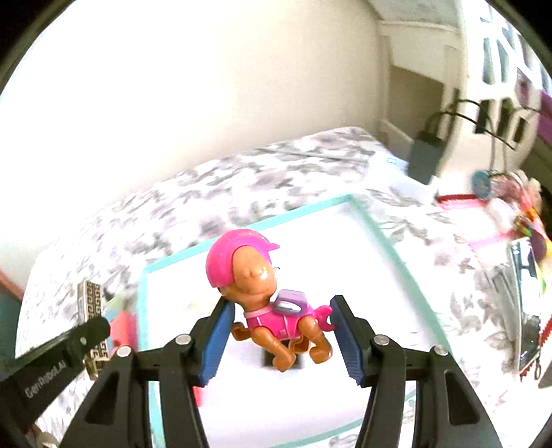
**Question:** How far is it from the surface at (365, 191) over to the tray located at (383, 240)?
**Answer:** 10.8 cm

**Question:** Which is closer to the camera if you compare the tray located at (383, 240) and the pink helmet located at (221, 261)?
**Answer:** The pink helmet

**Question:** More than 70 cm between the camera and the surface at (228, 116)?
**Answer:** No

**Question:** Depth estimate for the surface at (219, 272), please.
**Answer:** 9.6 cm

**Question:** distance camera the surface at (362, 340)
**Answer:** 7.3 cm

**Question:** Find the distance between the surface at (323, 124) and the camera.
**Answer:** 43.6 cm

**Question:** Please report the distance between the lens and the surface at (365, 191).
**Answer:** 29.1 cm

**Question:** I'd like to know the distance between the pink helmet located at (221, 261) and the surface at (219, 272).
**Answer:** 0.5 cm

